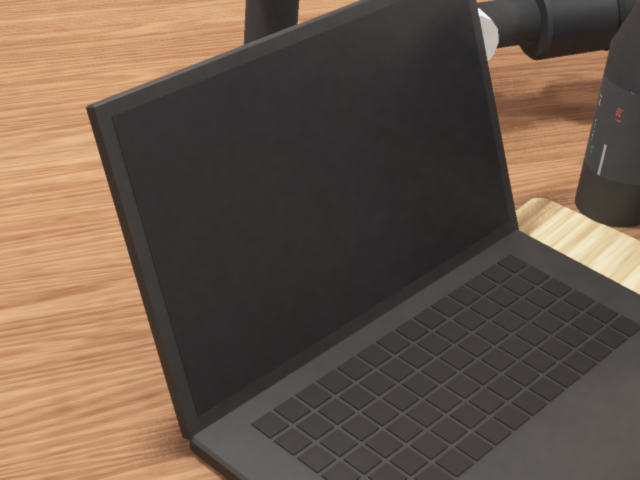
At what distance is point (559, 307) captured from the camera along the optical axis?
2.810 feet

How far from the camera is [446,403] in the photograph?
76.7 cm

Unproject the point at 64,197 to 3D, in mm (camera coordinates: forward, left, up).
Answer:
(945, 194, 32)

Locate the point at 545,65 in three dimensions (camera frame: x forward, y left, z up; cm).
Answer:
(119.3, -21.6, 16.7)

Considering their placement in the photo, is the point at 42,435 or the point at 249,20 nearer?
the point at 42,435

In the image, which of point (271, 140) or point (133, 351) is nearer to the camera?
point (271, 140)

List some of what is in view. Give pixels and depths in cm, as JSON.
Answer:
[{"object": "laptop", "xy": [363, 264], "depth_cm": 81.9}]

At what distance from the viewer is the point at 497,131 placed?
2.982 feet

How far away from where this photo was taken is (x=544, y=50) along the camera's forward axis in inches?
41.04

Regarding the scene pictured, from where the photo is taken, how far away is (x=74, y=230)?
910 millimetres

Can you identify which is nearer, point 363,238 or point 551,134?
point 363,238

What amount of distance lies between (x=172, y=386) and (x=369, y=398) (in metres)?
0.125

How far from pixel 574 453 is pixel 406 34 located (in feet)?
0.966

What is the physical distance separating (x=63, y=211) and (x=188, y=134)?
0.826 feet

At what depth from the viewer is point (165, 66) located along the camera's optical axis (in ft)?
3.711

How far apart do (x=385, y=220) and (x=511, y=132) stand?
289mm

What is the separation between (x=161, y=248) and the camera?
702 millimetres

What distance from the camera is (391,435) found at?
2.433 ft
